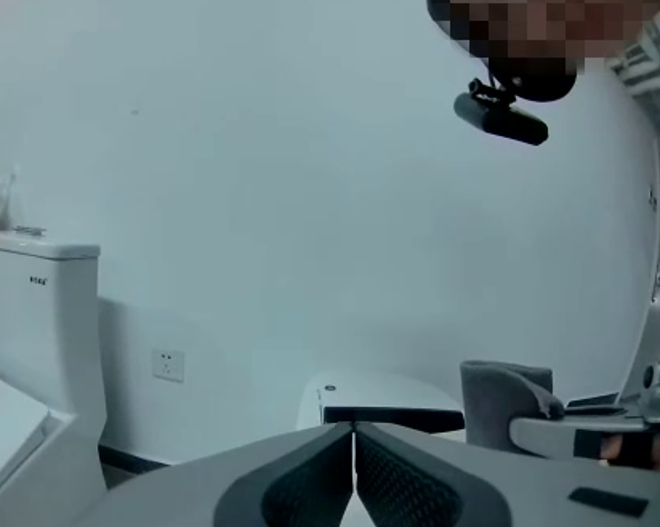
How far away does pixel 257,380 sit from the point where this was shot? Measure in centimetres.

Roughly 53.3 centimetres from the viewpoint.

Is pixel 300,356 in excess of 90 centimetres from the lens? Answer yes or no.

no

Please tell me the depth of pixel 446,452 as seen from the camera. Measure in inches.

Pixel 446,452 sits about 2.4 inches away.

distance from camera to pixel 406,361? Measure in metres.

About 0.576 metres from the camera.

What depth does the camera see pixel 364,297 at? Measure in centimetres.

That's 55.9 centimetres.

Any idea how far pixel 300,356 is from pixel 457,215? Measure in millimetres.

Around 532 millimetres.

